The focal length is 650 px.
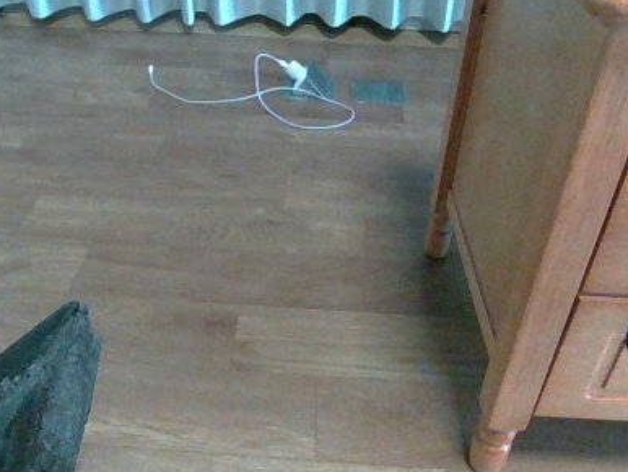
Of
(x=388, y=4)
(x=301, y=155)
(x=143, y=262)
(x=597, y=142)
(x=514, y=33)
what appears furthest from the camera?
(x=388, y=4)

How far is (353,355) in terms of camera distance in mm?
829

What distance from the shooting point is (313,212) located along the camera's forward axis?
1.074 meters

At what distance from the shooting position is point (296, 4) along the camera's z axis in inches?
67.35

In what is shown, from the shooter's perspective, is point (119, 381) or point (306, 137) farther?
point (306, 137)

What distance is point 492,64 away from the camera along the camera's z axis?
2.254 feet

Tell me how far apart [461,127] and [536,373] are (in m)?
0.366

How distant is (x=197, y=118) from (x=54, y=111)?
29.7cm

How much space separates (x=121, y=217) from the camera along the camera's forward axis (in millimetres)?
1035

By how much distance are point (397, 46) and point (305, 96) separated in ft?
1.369

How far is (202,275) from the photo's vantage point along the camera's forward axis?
935 millimetres

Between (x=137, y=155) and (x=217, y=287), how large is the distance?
1.294 feet

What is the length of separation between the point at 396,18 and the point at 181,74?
62.7cm

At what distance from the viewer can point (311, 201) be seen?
3.609 feet

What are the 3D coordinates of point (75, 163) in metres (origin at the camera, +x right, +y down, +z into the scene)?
(-0.430, -0.131, 1.150)

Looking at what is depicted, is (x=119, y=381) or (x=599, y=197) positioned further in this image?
(x=119, y=381)

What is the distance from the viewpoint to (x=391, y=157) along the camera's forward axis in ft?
4.060

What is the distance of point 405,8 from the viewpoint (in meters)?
1.755

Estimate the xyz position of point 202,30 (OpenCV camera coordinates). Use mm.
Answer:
(-302, -558, 1723)

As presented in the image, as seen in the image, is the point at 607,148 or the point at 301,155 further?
the point at 301,155

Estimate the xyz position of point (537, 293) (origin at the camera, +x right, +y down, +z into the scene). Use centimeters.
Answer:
(17.6, 4.5, 52.1)

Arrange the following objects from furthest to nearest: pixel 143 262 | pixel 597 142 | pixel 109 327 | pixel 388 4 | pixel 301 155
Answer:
pixel 388 4 → pixel 301 155 → pixel 143 262 → pixel 109 327 → pixel 597 142

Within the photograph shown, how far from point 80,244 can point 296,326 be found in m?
0.364
